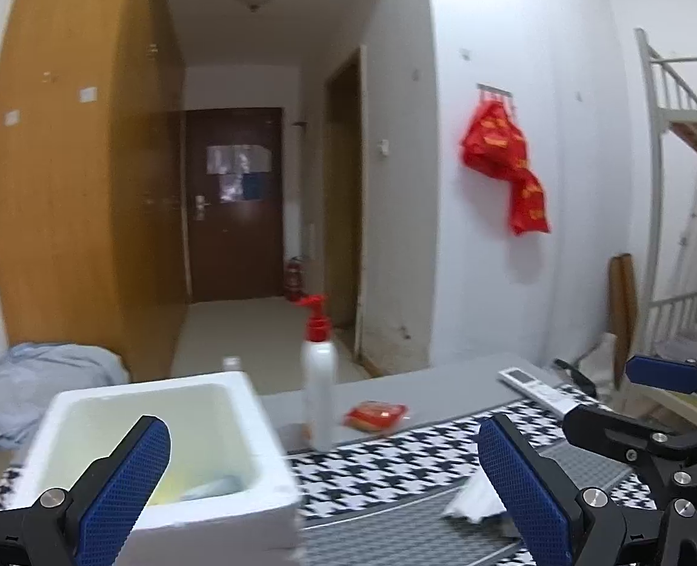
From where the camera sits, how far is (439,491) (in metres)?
0.367

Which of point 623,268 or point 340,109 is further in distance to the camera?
point 340,109

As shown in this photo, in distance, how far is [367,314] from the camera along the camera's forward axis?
225.2 centimetres

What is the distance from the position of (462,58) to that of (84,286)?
1793 millimetres

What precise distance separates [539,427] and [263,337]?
8.475 ft

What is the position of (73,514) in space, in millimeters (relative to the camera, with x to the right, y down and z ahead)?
(-58, 49, 52)

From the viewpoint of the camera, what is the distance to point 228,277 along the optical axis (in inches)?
149.23

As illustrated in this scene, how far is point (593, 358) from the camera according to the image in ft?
5.815

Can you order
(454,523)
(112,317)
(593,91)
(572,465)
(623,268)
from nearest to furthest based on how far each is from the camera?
(454,523) → (572,465) → (112,317) → (593,91) → (623,268)

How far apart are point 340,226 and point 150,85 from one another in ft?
5.743

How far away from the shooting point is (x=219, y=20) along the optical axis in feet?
7.558

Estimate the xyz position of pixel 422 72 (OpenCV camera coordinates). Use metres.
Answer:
(0.333, -0.925, 1.430)

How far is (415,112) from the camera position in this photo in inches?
60.40

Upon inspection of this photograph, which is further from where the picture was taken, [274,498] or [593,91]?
[593,91]

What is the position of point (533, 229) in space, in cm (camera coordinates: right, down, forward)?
(83.7, -24.9, 153.7)

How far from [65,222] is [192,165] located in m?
2.591

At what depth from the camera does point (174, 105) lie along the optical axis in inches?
107.22

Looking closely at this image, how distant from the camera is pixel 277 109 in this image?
358.9cm

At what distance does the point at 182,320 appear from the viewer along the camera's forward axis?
3.044 metres

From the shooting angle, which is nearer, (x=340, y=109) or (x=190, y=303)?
(x=340, y=109)

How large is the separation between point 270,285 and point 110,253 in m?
2.780

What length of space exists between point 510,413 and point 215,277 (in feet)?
11.903

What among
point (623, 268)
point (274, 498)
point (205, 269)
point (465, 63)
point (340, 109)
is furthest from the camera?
point (205, 269)
